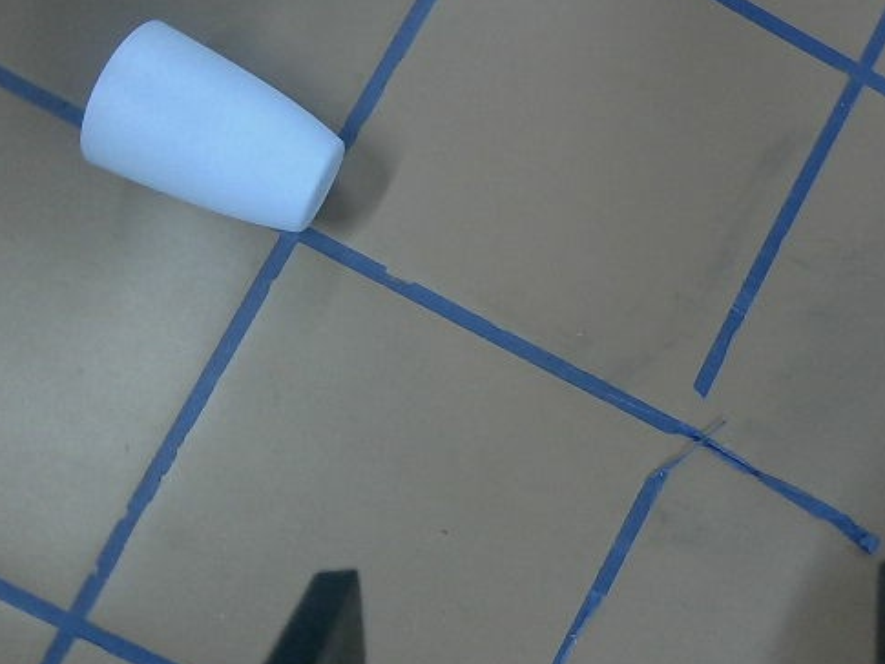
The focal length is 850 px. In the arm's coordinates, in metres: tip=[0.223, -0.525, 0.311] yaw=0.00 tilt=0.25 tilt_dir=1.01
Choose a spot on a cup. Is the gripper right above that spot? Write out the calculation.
Cup: at (179, 121)
Going straight down, the gripper lands at: (504, 443)
Error right in the image ≈ -0.154 m
Error up in the image ≈ 0.158 m
Image right, in the arm's axes = (cos(yaw), sin(yaw)) = (cos(0.00), sin(0.00)) = (1.000, 0.000)
Image up, in the arm's axes = (-sin(yaw), cos(yaw)) = (0.000, 1.000)
Move = error right × image right + error up × image up = -0.154 × (1.000, 0.000) + 0.158 × (0.000, 1.000) = (-0.154, 0.158) m
New position = tip + move = (0.223, -0.525) + (-0.154, 0.158) = (0.069, -0.367) m
Length of the move = √((-0.154)² + 0.158²) = 0.221 m
Lined up (within 0.02 m)? 0.221 ≥ 0.02, so no
